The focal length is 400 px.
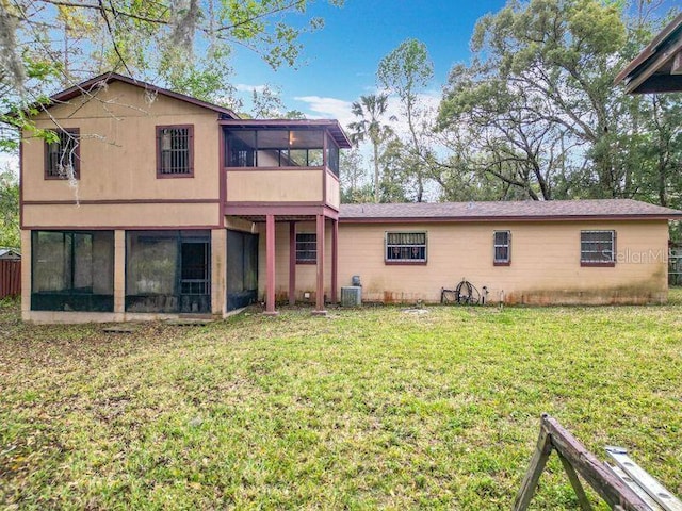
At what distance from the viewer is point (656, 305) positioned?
10.9 metres

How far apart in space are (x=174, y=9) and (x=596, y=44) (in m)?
19.8

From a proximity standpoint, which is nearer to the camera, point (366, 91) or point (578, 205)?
point (578, 205)

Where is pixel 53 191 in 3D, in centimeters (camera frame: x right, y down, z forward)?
(-720, -162, 999)

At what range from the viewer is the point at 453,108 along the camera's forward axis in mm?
20359

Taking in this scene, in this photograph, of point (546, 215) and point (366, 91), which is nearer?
point (546, 215)

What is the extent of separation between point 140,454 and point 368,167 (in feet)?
93.9

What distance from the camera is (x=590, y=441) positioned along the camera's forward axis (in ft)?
11.1

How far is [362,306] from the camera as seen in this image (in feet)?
38.8

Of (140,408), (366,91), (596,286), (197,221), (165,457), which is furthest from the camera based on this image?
(366,91)

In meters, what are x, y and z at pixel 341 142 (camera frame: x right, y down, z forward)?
(0.02, -3.22, 11.32)

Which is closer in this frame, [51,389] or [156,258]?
[51,389]

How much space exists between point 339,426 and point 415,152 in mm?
22451

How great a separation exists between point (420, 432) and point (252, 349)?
3600 millimetres

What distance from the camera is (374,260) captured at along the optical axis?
40.5 feet

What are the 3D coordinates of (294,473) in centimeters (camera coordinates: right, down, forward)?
(-36, 167, 305)

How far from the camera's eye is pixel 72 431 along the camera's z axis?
3799mm

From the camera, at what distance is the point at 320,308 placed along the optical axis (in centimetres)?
1000

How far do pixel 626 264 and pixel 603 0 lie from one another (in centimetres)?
1310

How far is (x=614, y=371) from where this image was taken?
5.05 metres

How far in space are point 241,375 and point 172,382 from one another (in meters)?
0.85

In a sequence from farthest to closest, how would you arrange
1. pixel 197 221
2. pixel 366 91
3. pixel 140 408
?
pixel 366 91 > pixel 197 221 > pixel 140 408

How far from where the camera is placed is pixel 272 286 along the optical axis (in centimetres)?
980
